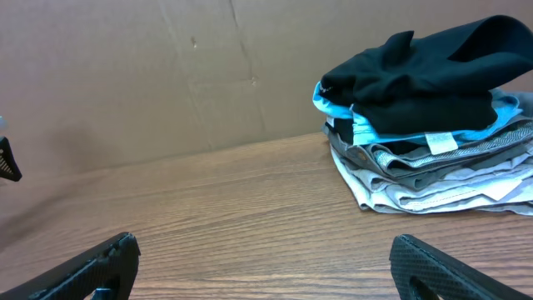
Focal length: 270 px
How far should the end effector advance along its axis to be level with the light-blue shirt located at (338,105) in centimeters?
Measured along the approach axis, the fingertips are short of the light-blue shirt located at (338,105) by 34.1 cm.

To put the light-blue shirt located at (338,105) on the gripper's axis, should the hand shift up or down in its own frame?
For pointing at the light-blue shirt located at (338,105), the required vertical shift in the gripper's frame is down.

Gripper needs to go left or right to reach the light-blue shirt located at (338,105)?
The side of the gripper that the light-blue shirt located at (338,105) is on is the right.

